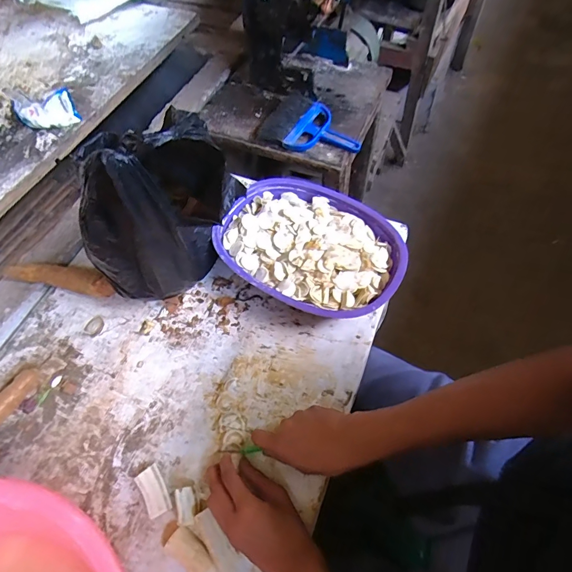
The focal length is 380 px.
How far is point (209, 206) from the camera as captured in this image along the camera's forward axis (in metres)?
0.550

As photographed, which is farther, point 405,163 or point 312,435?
point 405,163

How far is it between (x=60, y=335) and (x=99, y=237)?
25.0 cm

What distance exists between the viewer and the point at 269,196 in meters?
0.664

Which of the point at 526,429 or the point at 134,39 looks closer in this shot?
the point at 526,429

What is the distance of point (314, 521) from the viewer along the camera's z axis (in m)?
0.461

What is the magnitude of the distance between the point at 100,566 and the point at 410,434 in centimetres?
32.7

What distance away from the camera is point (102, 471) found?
1.657 feet

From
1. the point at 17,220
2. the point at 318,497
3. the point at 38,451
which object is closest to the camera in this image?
the point at 318,497

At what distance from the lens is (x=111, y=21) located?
1059 millimetres

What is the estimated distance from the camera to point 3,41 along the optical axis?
102.2 centimetres

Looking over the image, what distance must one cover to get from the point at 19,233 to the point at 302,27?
53.34 inches

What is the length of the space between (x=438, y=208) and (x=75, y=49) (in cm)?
140.5

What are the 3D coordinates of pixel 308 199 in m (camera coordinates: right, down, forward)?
(0.040, -0.153, 0.663)

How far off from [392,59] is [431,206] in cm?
65.1

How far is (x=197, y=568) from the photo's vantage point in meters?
0.425

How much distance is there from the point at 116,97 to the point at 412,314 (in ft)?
3.413

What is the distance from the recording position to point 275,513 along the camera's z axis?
0.422m

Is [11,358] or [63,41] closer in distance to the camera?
[11,358]

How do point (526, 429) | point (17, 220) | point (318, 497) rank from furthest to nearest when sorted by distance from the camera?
point (17, 220)
point (318, 497)
point (526, 429)

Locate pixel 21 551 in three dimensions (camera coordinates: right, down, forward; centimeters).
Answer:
(-30.4, 30.6, 43.3)

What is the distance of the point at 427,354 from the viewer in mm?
1202

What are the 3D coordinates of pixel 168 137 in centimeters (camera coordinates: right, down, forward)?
(-11.6, -14.6, 37.1)
